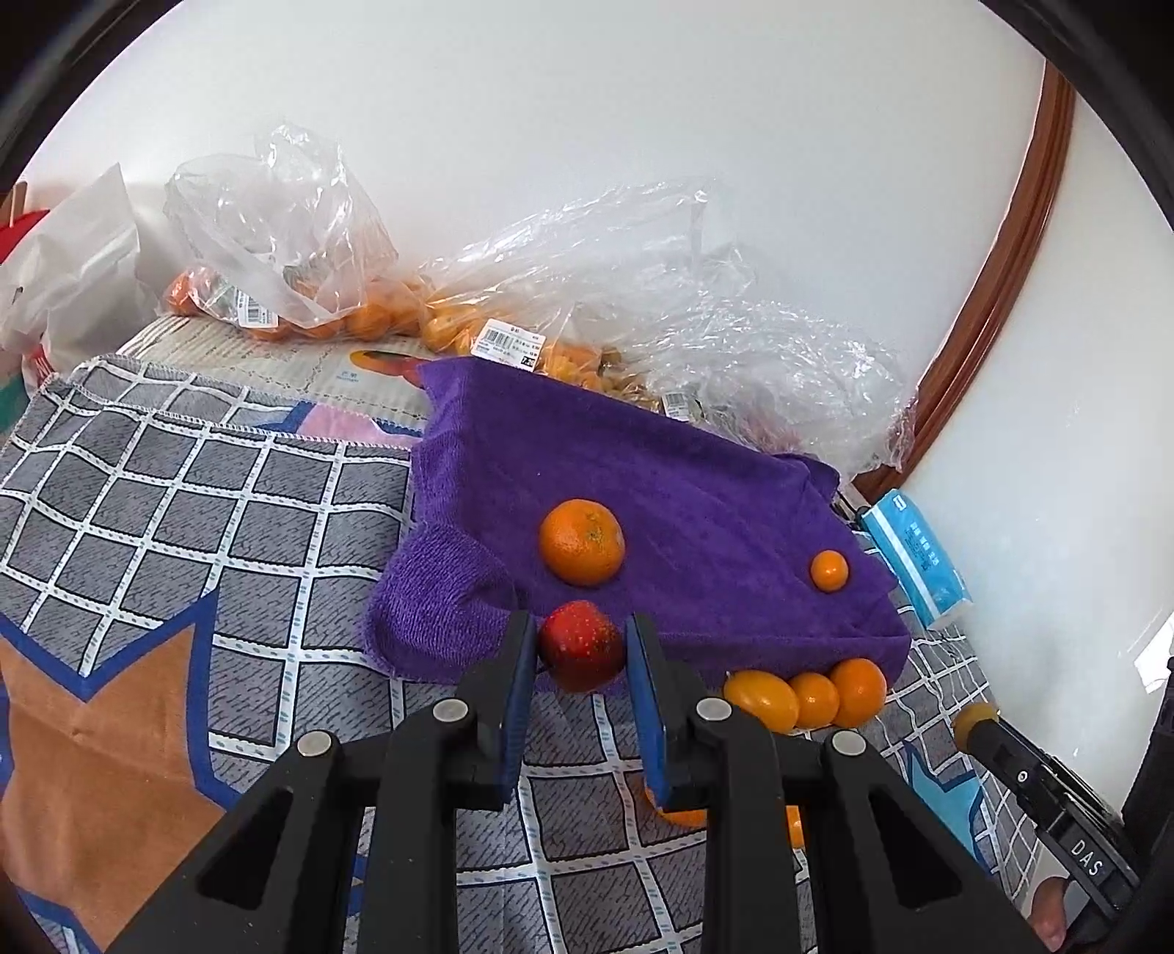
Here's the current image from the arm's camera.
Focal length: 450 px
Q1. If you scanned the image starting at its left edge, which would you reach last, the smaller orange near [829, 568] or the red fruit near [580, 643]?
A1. the smaller orange

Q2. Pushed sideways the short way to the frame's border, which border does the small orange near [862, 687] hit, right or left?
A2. right

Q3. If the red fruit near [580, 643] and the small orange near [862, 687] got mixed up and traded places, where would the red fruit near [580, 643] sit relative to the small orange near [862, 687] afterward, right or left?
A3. right

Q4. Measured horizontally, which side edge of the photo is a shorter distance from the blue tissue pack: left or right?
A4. right

